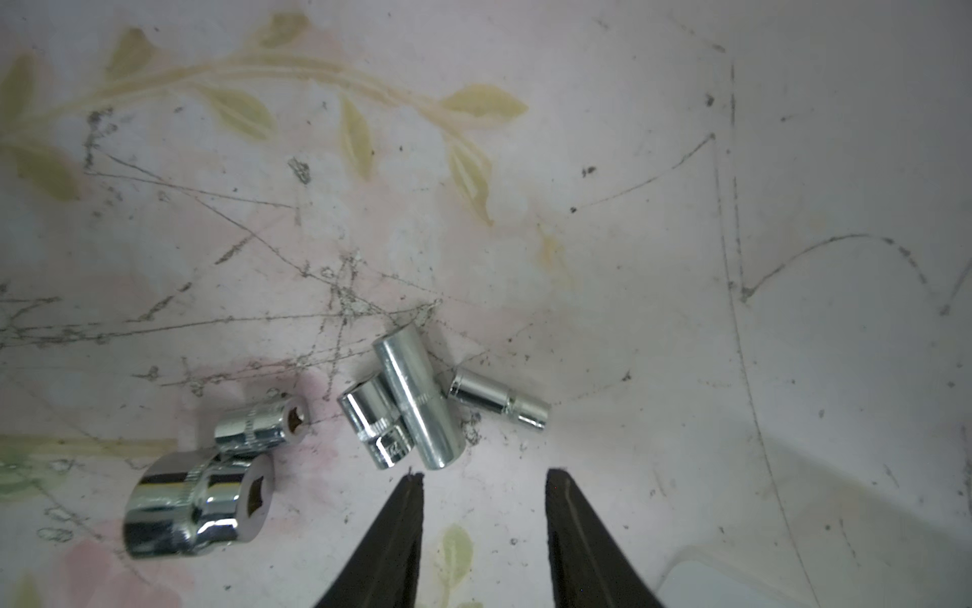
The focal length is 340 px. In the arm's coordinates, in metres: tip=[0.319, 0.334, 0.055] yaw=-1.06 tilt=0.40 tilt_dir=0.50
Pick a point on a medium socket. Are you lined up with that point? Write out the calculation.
Medium socket: pixel (420, 400)
Spot straight below the gripper: (482, 427)
Gap right in the picture ≈ -0.022 m
Gap up in the picture ≈ 0.017 m
Picture right, in the arm's axes = (cos(yaw), sin(yaw)) = (cos(-1.06), sin(-1.06)) = (0.489, -0.872)
Picture up, in the arm's axes = (-sin(yaw), cos(yaw)) = (0.872, 0.489)
Move = gap right × picture right + gap up × picture up = -0.022 × (0.489, -0.872) + 0.017 × (0.872, 0.489) = (0.004, 0.027) m
New position = tip + move = (0.319, 0.334) + (0.004, 0.027) = (0.323, 0.361) m
Distance to move = √(0.004² + 0.027²) = 0.027 m
Lined up (within 0.02 m)? 0.027 ≥ 0.02, so no
